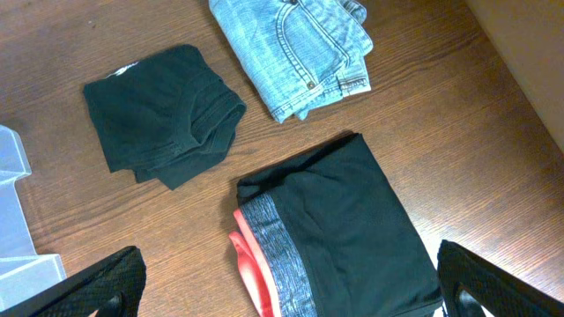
[request] If the gripper is at the image centre, which way, right or left, must it move in the image to get away from the black cloth at pixel (371, 271)?
[reply] Left
[request] Is the black garment at pixel (167, 111) closer to the left or right edge of the photo?
[reply] Left
